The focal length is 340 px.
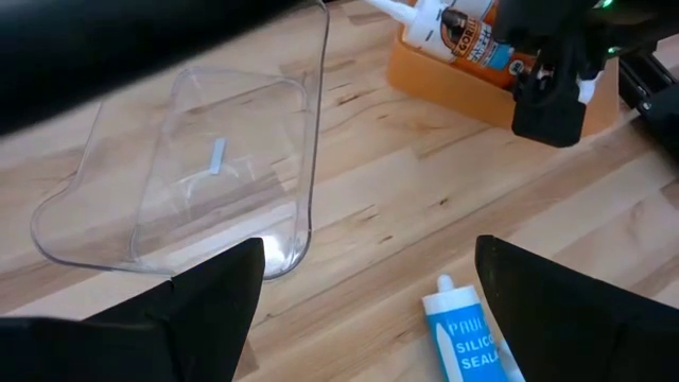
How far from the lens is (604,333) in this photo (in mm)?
61

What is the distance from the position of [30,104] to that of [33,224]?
130 millimetres

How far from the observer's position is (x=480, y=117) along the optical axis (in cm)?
41.3

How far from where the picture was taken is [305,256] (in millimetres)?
328

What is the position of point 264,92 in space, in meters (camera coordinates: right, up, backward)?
(-0.087, 0.115, -0.387)

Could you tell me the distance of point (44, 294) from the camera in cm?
28.4

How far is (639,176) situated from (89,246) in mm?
610

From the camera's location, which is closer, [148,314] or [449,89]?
[148,314]

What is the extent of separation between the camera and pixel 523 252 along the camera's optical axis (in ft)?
0.30

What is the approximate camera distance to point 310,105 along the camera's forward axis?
1.281 ft

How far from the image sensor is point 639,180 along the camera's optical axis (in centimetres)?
42.0

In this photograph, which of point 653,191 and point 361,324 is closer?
point 361,324

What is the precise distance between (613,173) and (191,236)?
0.49m

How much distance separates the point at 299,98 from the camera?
392 millimetres

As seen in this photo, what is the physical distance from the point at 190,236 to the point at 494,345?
284 millimetres

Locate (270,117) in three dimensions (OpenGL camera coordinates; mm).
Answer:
(-79, 85, -377)

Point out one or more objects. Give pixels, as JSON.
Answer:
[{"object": "clear tray", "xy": [202, 170]}]

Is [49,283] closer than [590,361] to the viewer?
No
